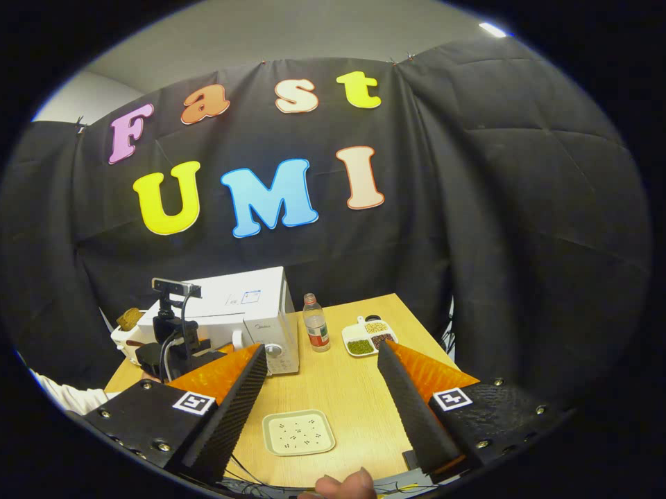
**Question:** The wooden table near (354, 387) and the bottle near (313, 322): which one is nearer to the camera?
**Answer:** wooden table

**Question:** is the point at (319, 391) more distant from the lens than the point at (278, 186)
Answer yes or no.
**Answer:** no

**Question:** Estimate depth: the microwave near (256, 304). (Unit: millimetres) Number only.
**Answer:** 484

